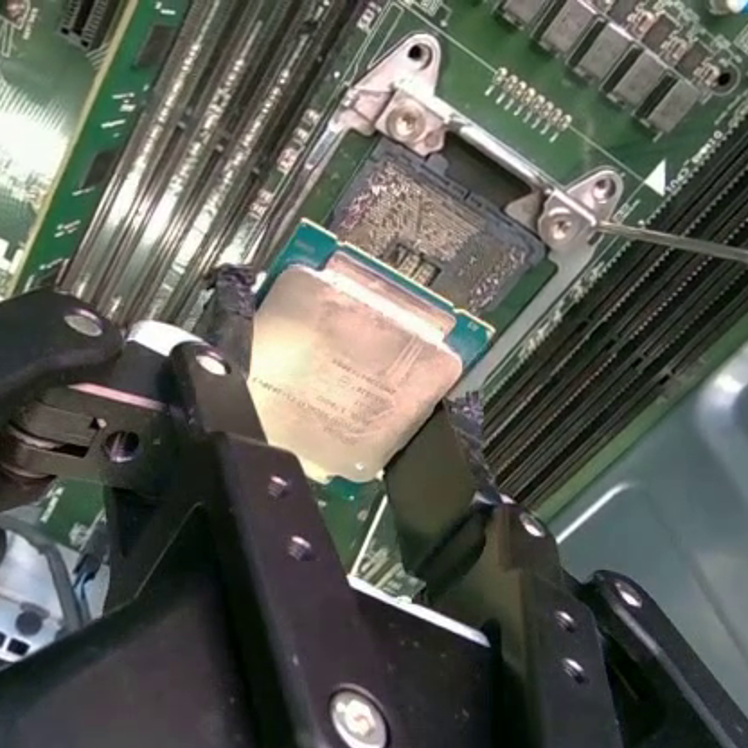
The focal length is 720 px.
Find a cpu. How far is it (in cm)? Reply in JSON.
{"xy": [353, 369], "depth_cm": 14.3}
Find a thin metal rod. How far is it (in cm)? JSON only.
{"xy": [714, 249], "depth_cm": 13.8}
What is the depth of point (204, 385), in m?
0.105
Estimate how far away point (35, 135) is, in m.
0.175
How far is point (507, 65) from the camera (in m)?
0.160
